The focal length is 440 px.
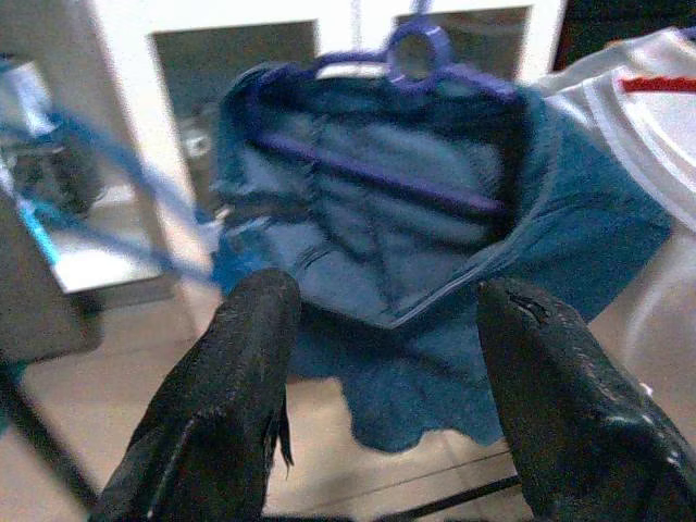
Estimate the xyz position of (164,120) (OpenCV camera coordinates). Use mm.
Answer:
(-296, -221, 700)

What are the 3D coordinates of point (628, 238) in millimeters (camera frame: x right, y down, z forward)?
(171, -13, 272)

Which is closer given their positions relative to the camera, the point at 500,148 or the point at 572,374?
the point at 572,374

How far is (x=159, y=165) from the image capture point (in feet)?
2.434

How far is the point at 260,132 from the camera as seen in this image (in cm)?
36.6

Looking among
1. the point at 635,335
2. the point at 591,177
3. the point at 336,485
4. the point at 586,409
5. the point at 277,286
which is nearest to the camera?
the point at 586,409

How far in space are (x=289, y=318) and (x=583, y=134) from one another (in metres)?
0.238

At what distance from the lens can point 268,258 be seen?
353 mm

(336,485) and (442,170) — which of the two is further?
(336,485)

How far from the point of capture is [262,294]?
0.281 feet

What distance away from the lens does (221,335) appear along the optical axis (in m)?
0.073

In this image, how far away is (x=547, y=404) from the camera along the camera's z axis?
0.226ft

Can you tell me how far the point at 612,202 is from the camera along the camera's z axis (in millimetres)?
260

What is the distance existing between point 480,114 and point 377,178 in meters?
0.085

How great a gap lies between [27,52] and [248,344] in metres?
1.174

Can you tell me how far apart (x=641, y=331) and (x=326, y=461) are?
0.704m

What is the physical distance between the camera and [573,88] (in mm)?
322

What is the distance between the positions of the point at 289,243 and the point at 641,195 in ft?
0.800

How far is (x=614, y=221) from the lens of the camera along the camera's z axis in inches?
10.38

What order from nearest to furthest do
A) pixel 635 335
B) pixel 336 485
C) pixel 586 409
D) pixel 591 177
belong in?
1. pixel 586 409
2. pixel 591 177
3. pixel 635 335
4. pixel 336 485

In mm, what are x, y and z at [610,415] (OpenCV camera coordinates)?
(35, 21, 59)

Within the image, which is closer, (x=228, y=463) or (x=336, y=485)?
(x=228, y=463)

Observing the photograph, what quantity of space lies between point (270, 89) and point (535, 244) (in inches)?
9.18
